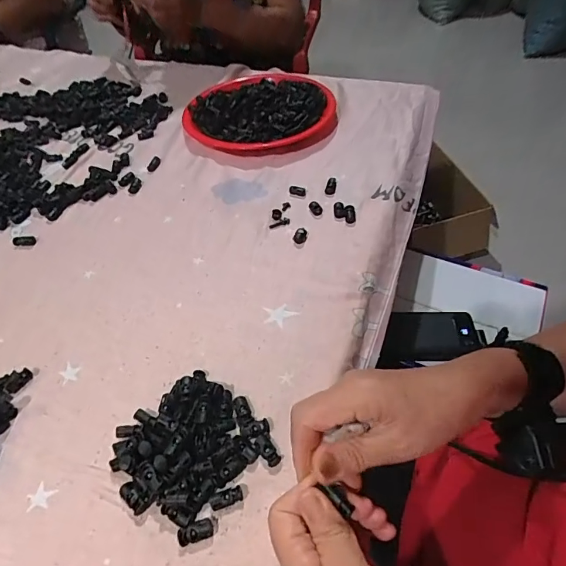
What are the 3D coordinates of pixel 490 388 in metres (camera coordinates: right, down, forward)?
(0.141, 0.072, 0.291)

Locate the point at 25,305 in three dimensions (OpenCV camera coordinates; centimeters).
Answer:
(-30.9, 2.7, 51.4)

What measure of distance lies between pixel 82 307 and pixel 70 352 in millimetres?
62

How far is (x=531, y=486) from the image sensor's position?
320 mm

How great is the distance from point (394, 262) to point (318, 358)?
0.175 meters

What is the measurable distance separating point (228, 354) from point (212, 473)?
0.406ft

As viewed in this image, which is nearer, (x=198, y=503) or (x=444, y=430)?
(x=444, y=430)

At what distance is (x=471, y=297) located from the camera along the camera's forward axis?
0.677 meters

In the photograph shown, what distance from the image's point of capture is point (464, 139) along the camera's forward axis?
148.1cm

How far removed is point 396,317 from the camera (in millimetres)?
623

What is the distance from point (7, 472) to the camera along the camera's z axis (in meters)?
0.388

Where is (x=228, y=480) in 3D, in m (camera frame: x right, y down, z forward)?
(-0.046, 0.168, 0.364)

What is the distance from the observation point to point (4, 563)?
34.1cm

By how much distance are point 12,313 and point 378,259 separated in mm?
445

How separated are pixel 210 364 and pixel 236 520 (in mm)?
150

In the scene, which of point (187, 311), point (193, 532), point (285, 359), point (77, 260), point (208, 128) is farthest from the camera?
point (208, 128)

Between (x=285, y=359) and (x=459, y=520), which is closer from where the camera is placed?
(x=459, y=520)

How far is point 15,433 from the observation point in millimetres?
412

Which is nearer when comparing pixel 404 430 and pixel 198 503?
pixel 404 430

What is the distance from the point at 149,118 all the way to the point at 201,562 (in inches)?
27.87

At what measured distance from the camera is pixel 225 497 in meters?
0.354

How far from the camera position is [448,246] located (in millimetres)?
1129

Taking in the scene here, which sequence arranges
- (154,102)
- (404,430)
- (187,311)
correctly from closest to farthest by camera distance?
(404,430) → (187,311) → (154,102)
